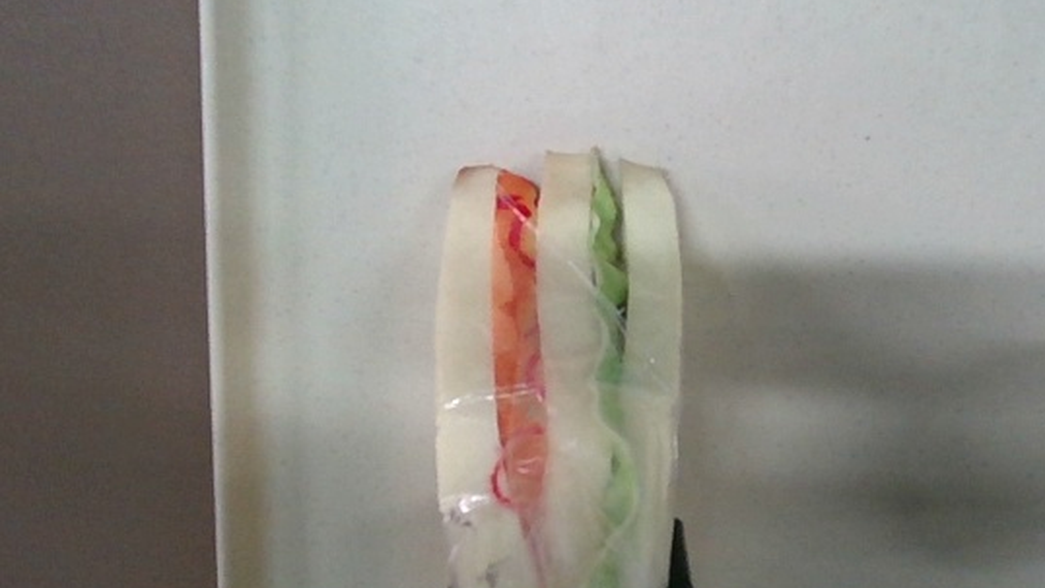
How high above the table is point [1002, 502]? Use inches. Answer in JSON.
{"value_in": 0.0}
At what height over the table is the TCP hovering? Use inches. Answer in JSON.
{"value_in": 1.4}
